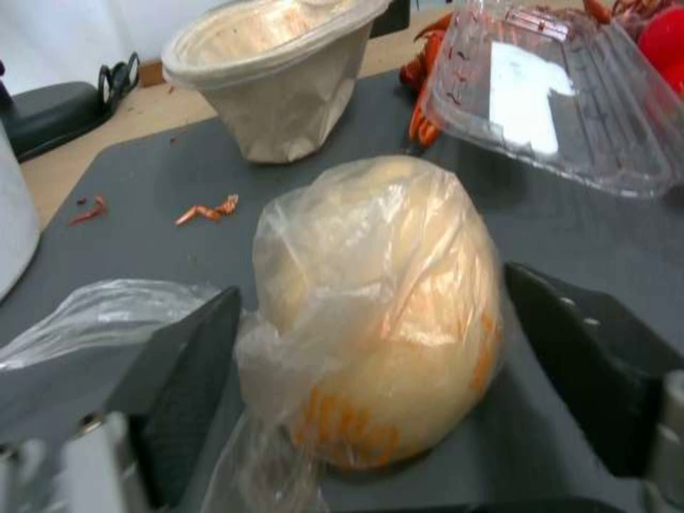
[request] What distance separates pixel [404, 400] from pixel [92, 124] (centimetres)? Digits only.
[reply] 43.3
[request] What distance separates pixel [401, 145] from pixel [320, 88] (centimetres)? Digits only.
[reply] 6.6
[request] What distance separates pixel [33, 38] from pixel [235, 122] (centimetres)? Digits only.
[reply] 47.3
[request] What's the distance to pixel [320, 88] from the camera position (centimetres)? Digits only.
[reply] 20.4
